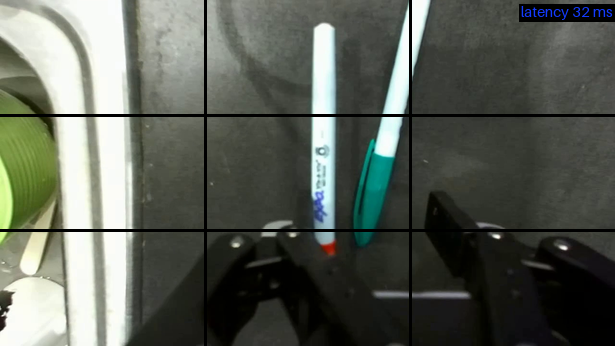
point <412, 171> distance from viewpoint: 18.8 cm
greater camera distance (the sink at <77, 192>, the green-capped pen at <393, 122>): the sink
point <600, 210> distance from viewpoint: 19.0 cm
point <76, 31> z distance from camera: 17.2 cm
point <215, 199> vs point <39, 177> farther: point <39, 177>
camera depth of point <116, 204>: 20.1 cm
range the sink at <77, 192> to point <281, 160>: 11.8 cm
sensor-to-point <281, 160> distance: 19.0 cm
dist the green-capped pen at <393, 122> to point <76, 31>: 16.0 cm
